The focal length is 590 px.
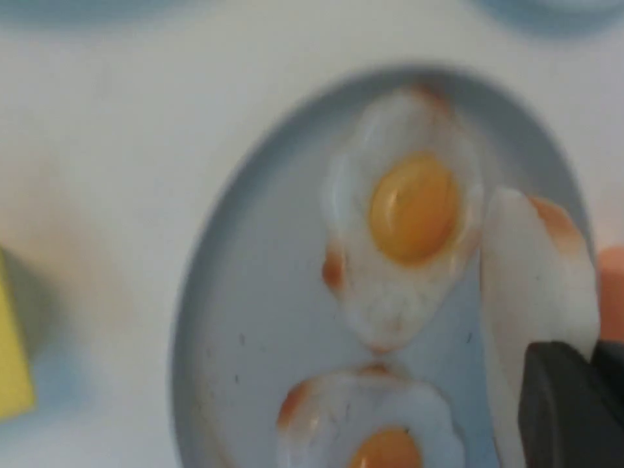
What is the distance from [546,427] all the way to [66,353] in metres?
0.151

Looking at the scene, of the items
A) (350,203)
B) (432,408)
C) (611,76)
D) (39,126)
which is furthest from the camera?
(611,76)

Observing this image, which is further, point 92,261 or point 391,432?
point 391,432

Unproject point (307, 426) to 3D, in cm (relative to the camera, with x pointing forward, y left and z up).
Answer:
(21.5, 0.2, -7.0)

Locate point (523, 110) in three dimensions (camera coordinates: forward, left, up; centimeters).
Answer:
(24.2, -8.8, 5.1)

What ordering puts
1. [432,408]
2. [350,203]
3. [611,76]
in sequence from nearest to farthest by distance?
1. [350,203]
2. [432,408]
3. [611,76]

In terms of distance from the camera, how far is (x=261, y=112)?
205 mm

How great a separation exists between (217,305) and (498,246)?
0.097 metres

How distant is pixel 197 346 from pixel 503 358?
100mm

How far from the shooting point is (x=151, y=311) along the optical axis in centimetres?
19.7

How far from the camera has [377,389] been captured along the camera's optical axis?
0.222 metres

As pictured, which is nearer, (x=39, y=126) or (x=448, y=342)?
(x=39, y=126)

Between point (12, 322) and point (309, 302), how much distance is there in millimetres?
97

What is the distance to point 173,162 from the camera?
7.70 inches

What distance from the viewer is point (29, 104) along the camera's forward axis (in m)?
0.177

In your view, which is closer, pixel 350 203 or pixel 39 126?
pixel 39 126

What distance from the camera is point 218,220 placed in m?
0.194

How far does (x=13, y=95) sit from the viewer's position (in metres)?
0.175

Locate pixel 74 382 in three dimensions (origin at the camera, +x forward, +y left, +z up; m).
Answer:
(0.189, 0.074, -0.047)

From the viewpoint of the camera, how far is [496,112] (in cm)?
23.9

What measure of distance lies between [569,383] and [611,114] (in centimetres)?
23.9

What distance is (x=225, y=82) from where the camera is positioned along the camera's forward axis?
0.656ft

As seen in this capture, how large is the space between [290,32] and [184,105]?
46mm
